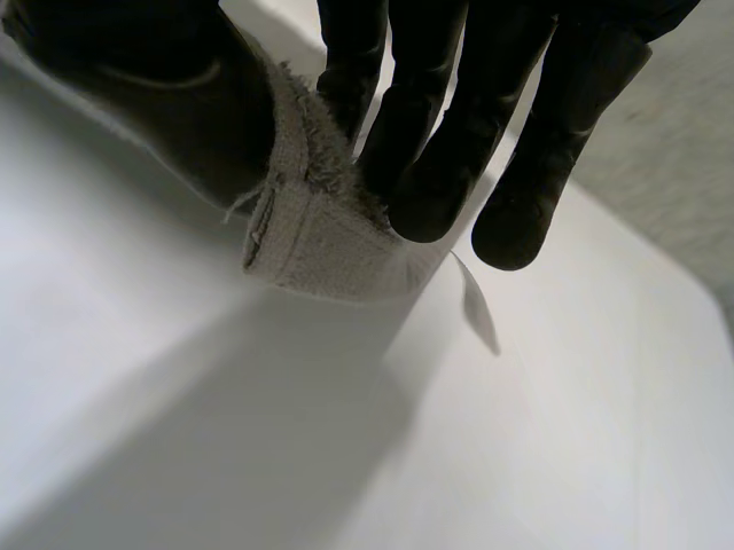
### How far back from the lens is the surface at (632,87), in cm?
The surface at (632,87) sits about 55.8 centimeters away.

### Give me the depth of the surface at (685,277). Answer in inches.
The surface at (685,277) sits about 23.2 inches away.

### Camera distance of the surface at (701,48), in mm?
513 millimeters, roughly.

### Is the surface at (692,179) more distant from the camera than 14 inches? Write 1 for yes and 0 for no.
1

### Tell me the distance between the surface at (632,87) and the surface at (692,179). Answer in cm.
Roughly 13.9 centimeters in a straight line.

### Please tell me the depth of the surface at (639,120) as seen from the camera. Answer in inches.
Roughly 22.4 inches from the viewpoint.

